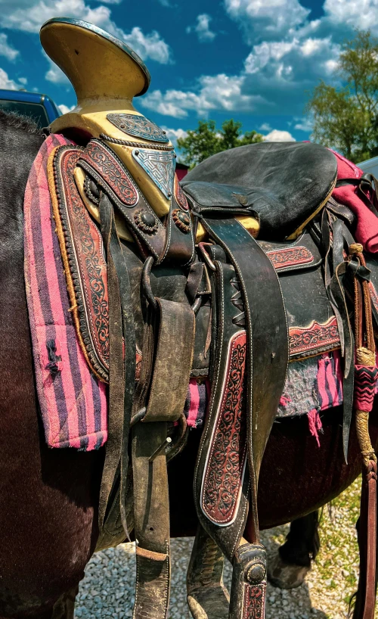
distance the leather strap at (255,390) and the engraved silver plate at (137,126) Roughly 38.1 cm
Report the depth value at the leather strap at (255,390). Roughly 84.7 cm
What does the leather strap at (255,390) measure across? Roughly 8.9 cm
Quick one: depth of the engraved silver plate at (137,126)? Roughly 83.4 cm
